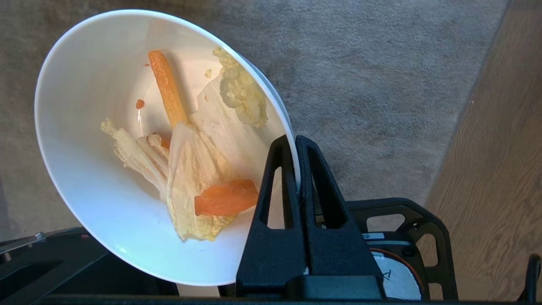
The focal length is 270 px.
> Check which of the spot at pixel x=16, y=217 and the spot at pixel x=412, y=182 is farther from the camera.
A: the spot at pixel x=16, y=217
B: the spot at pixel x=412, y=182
A
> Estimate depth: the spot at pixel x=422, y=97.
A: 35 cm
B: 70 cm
B
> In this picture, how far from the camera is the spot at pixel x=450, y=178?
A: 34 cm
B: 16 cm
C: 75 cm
C
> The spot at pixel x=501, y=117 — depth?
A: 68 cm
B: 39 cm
A
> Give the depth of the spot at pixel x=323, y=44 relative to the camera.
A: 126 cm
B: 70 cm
B
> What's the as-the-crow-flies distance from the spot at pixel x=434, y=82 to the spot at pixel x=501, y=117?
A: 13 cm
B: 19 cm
B
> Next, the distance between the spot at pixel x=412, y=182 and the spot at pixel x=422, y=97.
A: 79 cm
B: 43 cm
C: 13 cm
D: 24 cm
D
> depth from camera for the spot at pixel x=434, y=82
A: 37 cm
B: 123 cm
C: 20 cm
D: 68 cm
D
